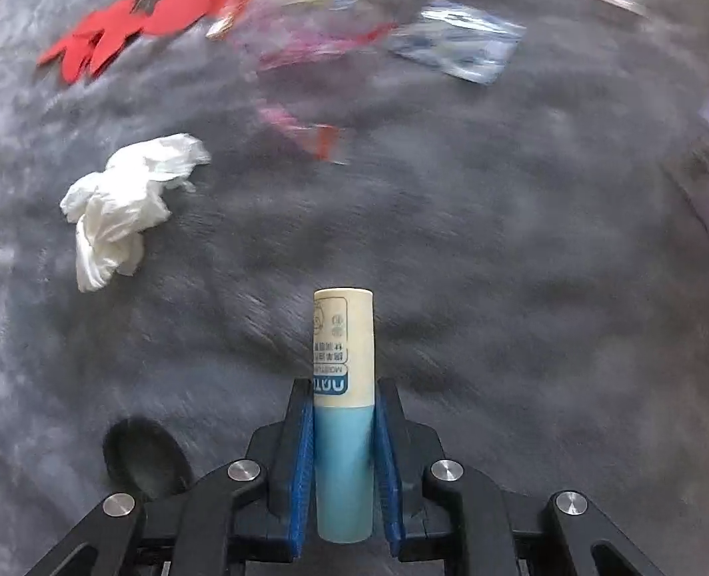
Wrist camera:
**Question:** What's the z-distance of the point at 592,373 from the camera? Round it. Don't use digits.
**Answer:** eleven centimetres

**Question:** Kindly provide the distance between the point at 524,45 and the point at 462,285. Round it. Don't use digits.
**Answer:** eleven centimetres

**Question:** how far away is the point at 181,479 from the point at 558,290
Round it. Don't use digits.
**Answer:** fourteen centimetres

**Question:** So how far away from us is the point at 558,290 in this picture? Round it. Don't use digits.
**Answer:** twelve centimetres

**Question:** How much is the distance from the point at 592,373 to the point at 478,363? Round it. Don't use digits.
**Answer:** four centimetres

